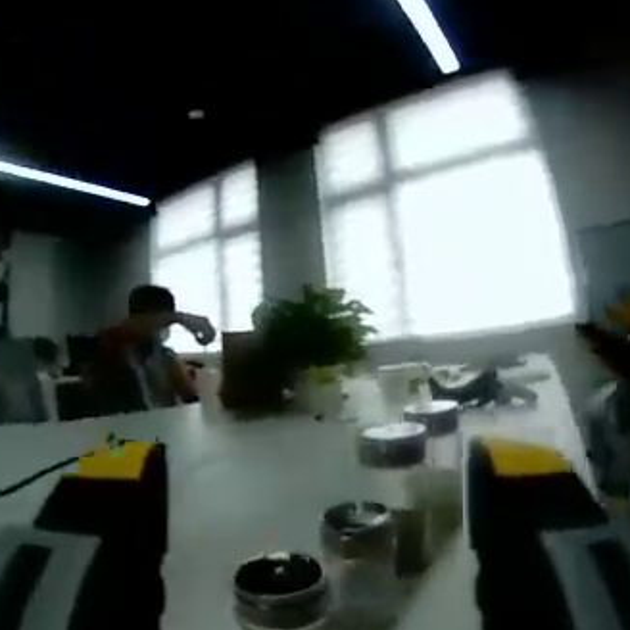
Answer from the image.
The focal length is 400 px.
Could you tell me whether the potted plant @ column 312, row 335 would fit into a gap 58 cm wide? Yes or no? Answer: yes
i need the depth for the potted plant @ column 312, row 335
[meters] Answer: 1.145 m
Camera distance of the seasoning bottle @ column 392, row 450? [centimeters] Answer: 26.9 cm
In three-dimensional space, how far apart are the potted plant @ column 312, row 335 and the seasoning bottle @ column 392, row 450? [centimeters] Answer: 88.1 cm
